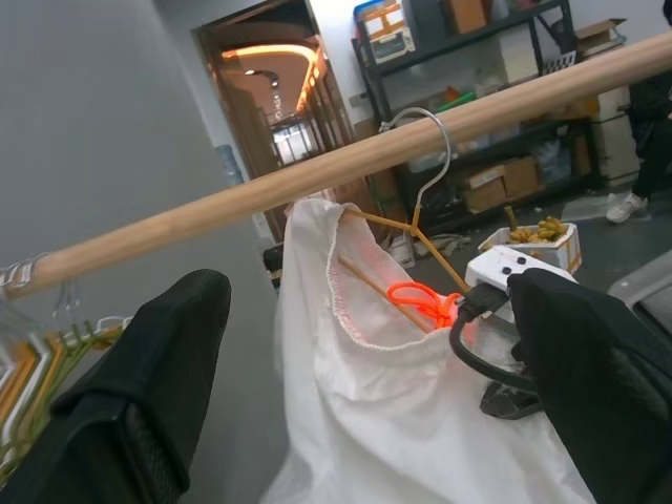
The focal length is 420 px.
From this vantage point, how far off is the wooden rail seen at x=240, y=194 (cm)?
That's 29.7 cm.
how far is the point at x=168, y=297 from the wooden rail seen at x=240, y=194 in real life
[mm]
Best guess: 224 mm.
